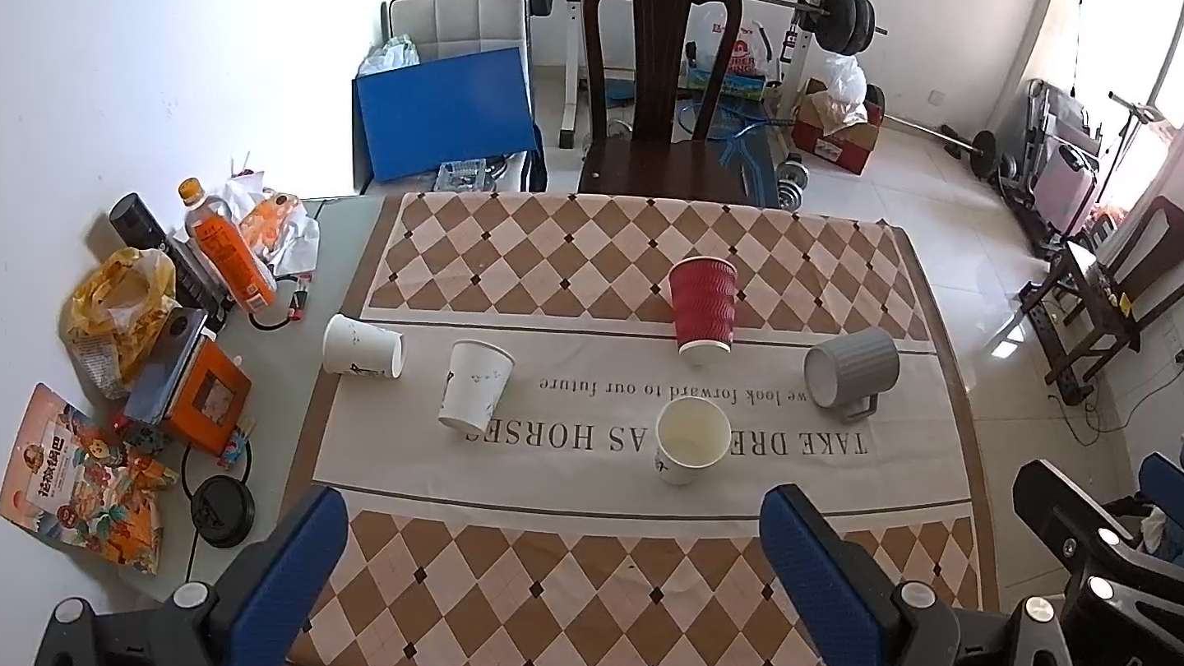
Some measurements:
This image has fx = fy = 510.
Operator: On the screen, to get to the red ripple paper cup at pixel (704, 285), which vertical direction does the orange box at pixel (850, 145) need to take?
Robot: Down.
Operator: Is the red ripple paper cup at pixel (704, 285) too wide for fingers limited to a 96 millimeters opening? Yes or no?
Robot: No.
Operator: To reach the smaller white cup at pixel (362, 349), which way would the grey ribbed mug at pixel (845, 371) need to slide across the image, right or left?
Robot: Left.
Operator: In this wrist photo, which way must the orange box at pixel (850, 145) be shifted sideways to sit at the horizontal centre?
Robot: Left.
Operator: would the red ripple paper cup at pixel (704, 285) travel farther from the camera or closer to it on its way to the orange box at pixel (850, 145)?
Robot: Farther.
Operator: Seen from the camera, does the orange box at pixel (850, 145) have to move closer or farther to get over to the smaller white cup at pixel (362, 349)?
Robot: Closer.
Operator: Picture-wise, does getting the grey ribbed mug at pixel (845, 371) to the orange box at pixel (850, 145) require moving it down or up?
Robot: Up.
